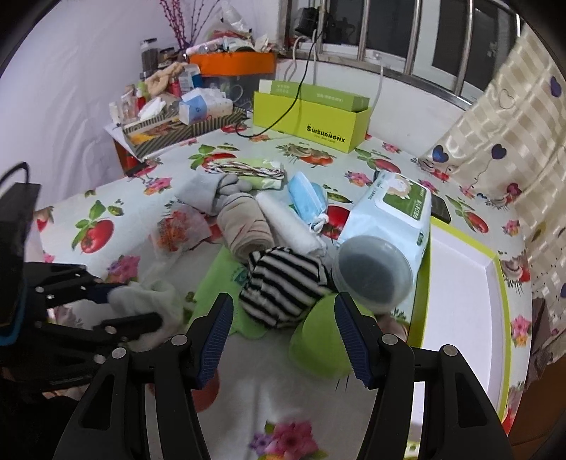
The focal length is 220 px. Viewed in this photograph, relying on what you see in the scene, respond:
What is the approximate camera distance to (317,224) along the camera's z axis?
24.3cm

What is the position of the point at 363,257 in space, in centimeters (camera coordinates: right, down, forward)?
(6.7, 1.4, 17.2)

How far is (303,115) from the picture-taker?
43.2 cm

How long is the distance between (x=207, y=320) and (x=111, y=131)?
0.954 meters

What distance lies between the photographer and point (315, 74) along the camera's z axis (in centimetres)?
51.9

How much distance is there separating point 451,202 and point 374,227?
12.86 inches

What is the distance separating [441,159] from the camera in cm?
41.8

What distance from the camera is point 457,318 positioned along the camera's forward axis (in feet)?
0.612

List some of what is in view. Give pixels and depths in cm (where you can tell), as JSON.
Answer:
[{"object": "green soft roll", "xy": [325, 339], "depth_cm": 12.2}, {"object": "plastic packet", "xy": [176, 230], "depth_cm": 22.2}, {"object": "clear tub", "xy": [374, 276]}, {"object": "beige rolled cloth", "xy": [244, 226], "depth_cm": 20.4}, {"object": "green box", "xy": [311, 117], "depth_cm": 42.6}, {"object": "white roll", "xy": [286, 222], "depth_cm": 23.0}]

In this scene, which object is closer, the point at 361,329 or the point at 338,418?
the point at 361,329

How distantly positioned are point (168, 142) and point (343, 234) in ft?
1.483

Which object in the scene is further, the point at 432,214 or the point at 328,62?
the point at 328,62

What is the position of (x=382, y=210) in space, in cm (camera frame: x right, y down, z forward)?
(10.5, -3.2, 21.0)

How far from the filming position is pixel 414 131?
0.447 meters

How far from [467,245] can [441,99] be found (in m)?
0.386

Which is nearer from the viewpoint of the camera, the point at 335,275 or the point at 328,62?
the point at 335,275

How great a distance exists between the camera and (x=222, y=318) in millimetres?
98

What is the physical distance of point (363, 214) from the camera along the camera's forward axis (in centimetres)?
21.2
